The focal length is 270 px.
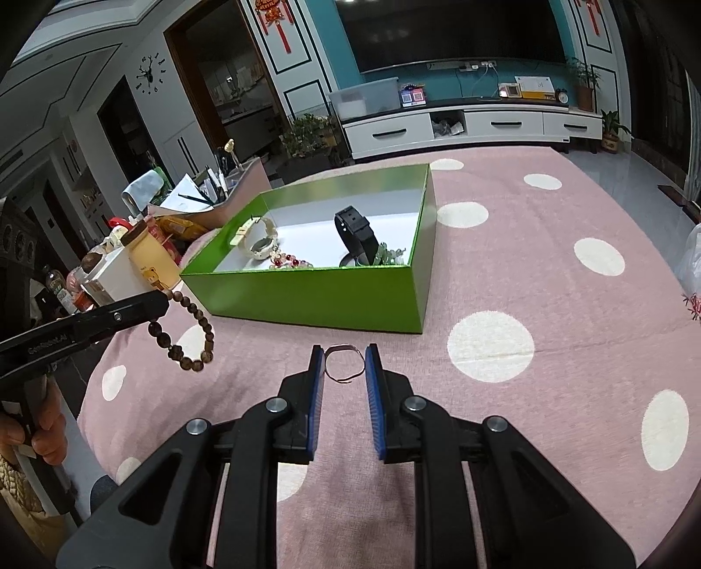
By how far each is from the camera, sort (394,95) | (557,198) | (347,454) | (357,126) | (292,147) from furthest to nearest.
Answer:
1. (292,147)
2. (357,126)
3. (394,95)
4. (557,198)
5. (347,454)

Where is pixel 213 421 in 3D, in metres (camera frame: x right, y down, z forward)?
(-0.124, 0.128, 0.206)

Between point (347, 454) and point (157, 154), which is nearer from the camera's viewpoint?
point (347, 454)

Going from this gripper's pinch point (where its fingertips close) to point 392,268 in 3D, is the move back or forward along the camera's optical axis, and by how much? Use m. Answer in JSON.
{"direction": "forward", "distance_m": 0.046}

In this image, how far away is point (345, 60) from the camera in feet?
4.974

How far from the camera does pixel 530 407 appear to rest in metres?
0.140

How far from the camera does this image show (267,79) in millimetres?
1688

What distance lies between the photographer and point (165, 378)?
0.866ft

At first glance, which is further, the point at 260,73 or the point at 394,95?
the point at 260,73

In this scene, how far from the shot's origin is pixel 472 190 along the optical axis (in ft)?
1.214

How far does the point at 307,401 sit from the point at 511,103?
201.9 cm

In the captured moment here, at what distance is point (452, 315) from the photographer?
22.2 centimetres

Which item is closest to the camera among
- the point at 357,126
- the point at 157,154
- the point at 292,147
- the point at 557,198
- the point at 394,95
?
the point at 557,198

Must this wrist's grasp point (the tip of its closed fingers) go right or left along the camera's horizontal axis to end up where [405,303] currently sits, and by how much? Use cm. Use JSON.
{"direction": "right", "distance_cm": 4.2}

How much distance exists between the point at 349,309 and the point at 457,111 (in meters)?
1.895

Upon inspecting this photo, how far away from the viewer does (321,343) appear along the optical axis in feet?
0.799

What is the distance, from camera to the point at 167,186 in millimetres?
634

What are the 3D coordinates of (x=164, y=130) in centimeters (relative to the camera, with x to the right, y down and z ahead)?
(-198.0, -168.2, 207.9)

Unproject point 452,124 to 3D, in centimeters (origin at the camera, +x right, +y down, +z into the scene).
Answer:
(74.5, -112.2, 155.2)

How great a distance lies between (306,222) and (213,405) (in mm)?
308

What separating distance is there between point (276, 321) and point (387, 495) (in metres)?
0.202

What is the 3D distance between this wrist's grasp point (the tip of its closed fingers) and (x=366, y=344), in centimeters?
10.2

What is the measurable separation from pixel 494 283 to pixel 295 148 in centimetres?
203.0

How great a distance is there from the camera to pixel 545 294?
200mm

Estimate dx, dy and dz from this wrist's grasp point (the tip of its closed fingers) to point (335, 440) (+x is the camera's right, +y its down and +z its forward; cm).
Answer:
(-0.9, 7.6, 4.2)

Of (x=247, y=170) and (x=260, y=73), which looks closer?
(x=247, y=170)

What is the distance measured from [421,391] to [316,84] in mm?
2245
